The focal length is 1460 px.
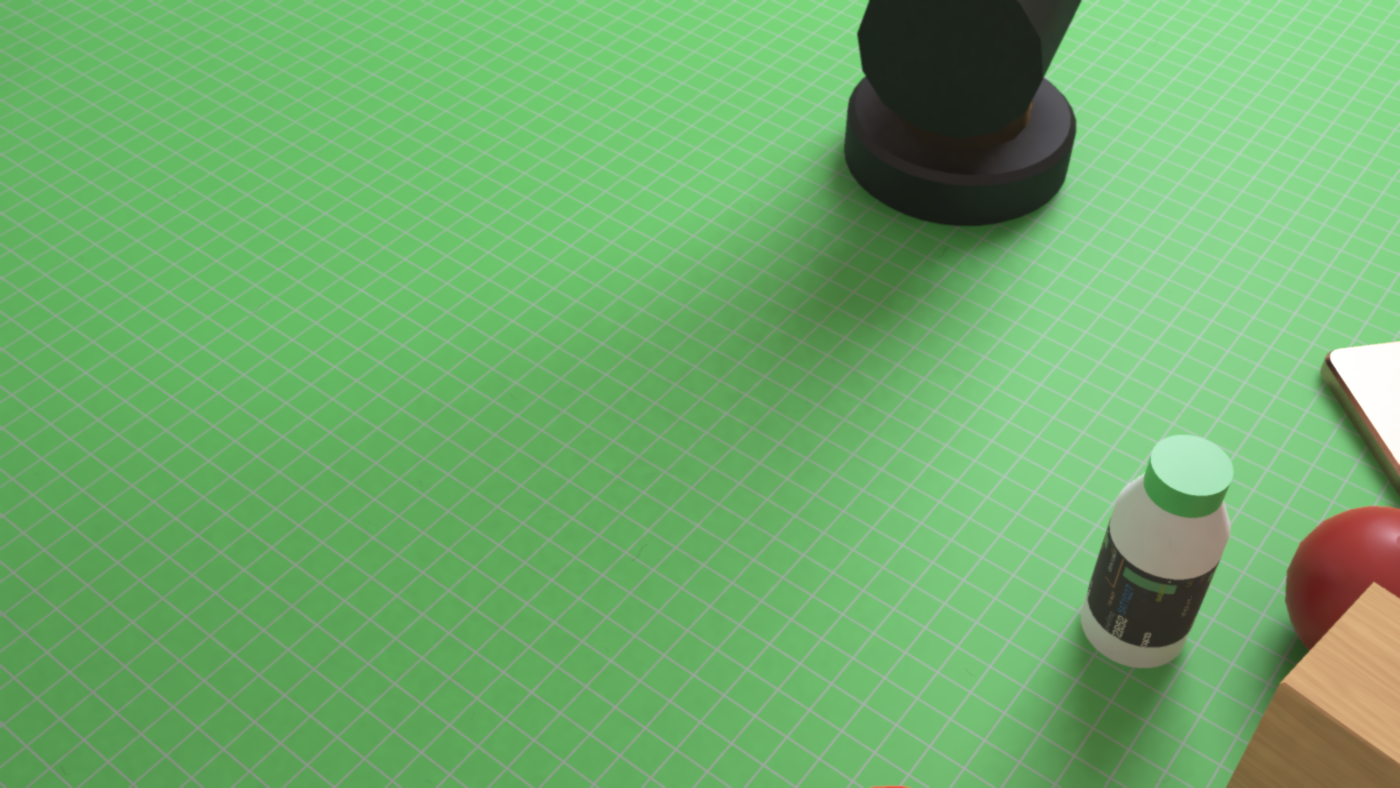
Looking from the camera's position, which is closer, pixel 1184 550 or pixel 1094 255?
pixel 1184 550

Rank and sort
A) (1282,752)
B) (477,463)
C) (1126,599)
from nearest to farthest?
(1282,752) < (1126,599) < (477,463)

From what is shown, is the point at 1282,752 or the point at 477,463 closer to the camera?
the point at 1282,752

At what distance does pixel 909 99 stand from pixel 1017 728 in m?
0.339

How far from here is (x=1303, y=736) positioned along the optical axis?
0.504 m

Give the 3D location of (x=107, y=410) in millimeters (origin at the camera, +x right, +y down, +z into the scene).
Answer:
(-286, 8, 705)

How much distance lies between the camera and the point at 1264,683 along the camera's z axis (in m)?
0.598

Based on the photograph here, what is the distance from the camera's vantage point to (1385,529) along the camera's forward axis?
57.0cm

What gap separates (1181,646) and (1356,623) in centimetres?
9.6

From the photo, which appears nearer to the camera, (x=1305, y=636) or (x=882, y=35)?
(x=1305, y=636)

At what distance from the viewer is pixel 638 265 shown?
0.778 m

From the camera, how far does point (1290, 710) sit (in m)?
0.503

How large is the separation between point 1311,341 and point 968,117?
207 millimetres

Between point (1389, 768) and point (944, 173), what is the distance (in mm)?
393

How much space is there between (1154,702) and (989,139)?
0.328m

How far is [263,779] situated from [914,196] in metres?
0.443

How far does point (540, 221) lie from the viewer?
803mm

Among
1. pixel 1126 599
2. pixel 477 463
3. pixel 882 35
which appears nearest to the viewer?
pixel 1126 599

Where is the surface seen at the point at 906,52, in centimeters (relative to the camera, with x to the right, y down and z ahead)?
(10.5, -17.4, 74.4)

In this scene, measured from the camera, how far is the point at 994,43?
0.719m

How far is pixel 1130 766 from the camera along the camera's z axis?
572 mm

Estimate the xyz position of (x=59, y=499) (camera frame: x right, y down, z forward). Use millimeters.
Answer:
(-292, 48, 666)

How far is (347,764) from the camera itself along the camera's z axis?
1.880ft
